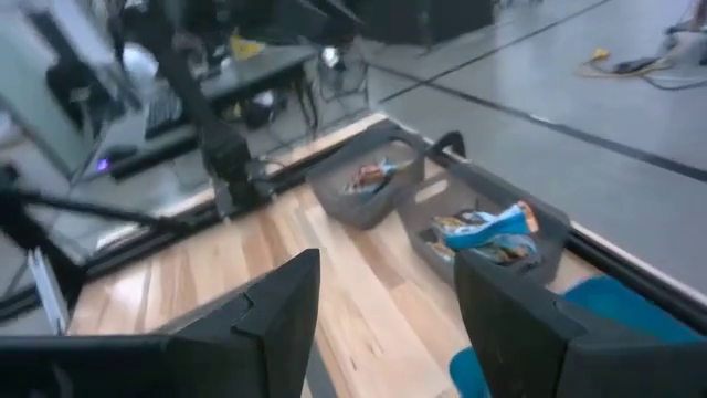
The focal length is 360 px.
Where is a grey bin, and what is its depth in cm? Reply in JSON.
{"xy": [383, 142], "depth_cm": 75.0}
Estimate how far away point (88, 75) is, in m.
3.73
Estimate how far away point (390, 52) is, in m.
4.64
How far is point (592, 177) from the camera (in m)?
1.78
